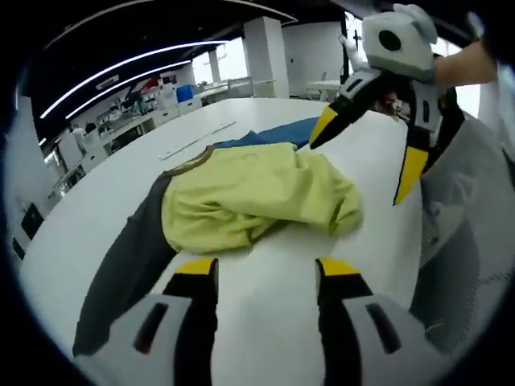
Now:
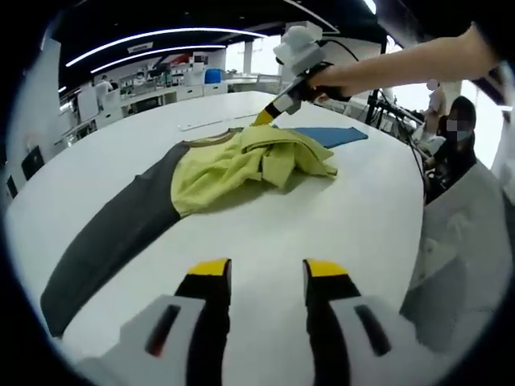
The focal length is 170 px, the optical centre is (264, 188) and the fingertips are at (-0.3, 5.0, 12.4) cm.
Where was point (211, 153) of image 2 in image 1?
[193, 177]
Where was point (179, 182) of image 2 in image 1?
[168, 217]
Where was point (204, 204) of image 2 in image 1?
[197, 233]
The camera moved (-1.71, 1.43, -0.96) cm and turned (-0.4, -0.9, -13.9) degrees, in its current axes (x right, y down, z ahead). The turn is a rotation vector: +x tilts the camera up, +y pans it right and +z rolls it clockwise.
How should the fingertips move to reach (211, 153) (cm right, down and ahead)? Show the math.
Match in image 1: (193, 177)
Lens distortion: too large to triangulate
Depth ≈ 30.9 cm
Right of the camera ≈ -10.3 cm
Down from the camera ≈ -6.7 cm
From the fingertips = (right, down, depth) - fingertips = (-10.3, -6.7, 30.9) - (-0.3, 5.0, 12.4) = (-10.0, -11.7, 18.5) cm
Between the fingers? no
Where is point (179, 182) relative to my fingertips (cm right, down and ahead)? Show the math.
Match in image 1: (168, 217)
Lens distortion: too large to triangulate
Depth ≈ 23.1 cm
Right of the camera ≈ -12.9 cm
Down from the camera ≈ -0.8 cm
From the fingertips = (right, down, depth) - fingertips = (-12.9, -0.8, 23.1) - (-0.3, 5.0, 12.4) = (-12.6, -5.8, 10.7) cm
Between the fingers? no
